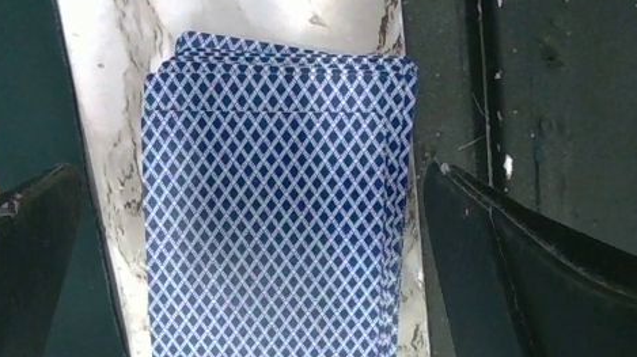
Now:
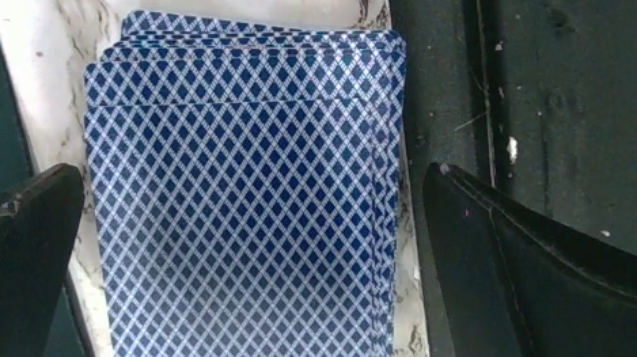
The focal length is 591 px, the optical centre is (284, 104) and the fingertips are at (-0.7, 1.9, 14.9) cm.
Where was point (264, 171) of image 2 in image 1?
[292, 172]
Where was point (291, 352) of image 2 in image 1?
[307, 336]
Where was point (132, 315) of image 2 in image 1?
[169, 296]
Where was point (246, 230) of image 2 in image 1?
[274, 223]
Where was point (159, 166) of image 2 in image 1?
[202, 163]
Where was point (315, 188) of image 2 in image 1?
[335, 188]
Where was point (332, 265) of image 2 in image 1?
[347, 258]
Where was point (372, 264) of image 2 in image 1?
[382, 258]
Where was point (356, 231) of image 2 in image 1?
[369, 228]
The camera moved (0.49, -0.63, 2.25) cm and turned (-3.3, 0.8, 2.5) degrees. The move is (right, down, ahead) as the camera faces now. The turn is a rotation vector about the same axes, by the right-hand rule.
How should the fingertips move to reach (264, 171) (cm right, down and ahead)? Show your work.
In image 1: (292, 172)
Lens distortion: small
With the camera's turn undone = (292, 172) rotated by (3.3, -0.8, -2.5) degrees = (286, 137)
Shift in y = 137 - 171 = -34 px
Pixels from centre = 137 - 104 = 33 px
Depth = (focal length · move down - pixels from centre · move ahead) / shift = (591 · (-0.63) - 33 · 2.25) / (-34) = (-372.33 - 74.25) / (-34) = -446.58 / (-34) = 13.1 cm
Right of the camera = (x - centre x) · depth / focal length = (264 - 284) · 13.1 / 591 = -0.4 cm
Down from the camera = (y - centre y) · depth / focal length = (171 - 104) · 13.1 / 591 = 1.5 cm
Offset = (right, down, depth) - fingertips = (-0.4, 1.5, 13.1) - (-0.7, 1.9, 14.9) = (0.3, -0.4, -1.8) cm
Between the fingers? maybe
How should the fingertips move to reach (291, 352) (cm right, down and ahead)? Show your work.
In image 1: (307, 336)
Lens distortion: small
With the camera's turn undone = (307, 336) rotated by (3.3, -0.8, -2.5) degrees = (308, 296)
Shift in y = 296 - 352 = -56 px
Pixels from centre = 296 - 104 = 192 px
Depth = (focal length · move down - pixels from centre · move ahead) / shift = (591 · (-0.63) - 192 · 2.25) / (-56) = (-372.33 - 432) / (-56) = -804.33 / (-56) = 14.4 cm
Right of the camera = (x - centre x) · depth / focal length = (291 - 284) · 14.4 / 591 = 0.2 cm
Down from the camera = (y - centre y) · depth / focal length = (352 - 104) · 14.4 / 591 = 6.0 cm
Offset = (right, down, depth) - fingertips = (0.2, 6.0, 14.4) - (-0.7, 1.9, 14.9) = (0.9, 4.1, -0.5) cm
Between the fingers? no
